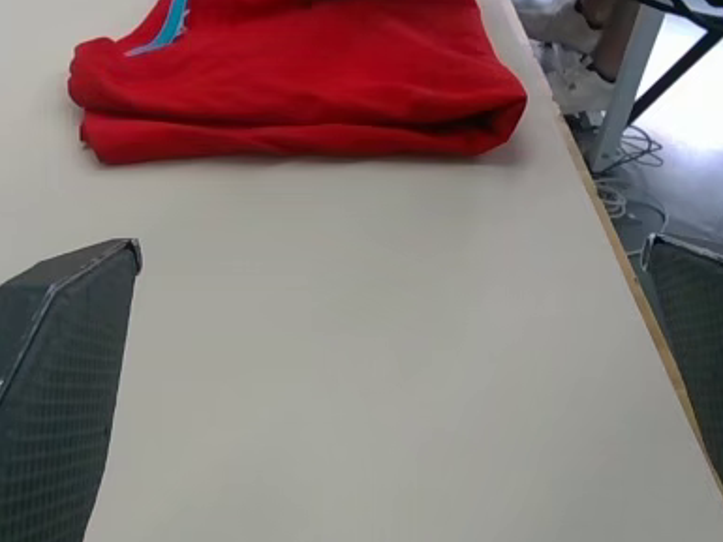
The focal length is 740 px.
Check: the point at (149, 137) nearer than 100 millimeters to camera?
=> no
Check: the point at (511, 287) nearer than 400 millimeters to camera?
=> yes
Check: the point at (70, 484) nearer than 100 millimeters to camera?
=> yes
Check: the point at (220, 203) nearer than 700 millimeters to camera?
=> yes
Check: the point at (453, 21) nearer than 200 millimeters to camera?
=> no
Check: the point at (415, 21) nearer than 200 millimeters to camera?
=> no
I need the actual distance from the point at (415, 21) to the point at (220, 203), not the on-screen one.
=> 193 millimeters
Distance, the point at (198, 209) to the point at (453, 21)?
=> 221 millimeters
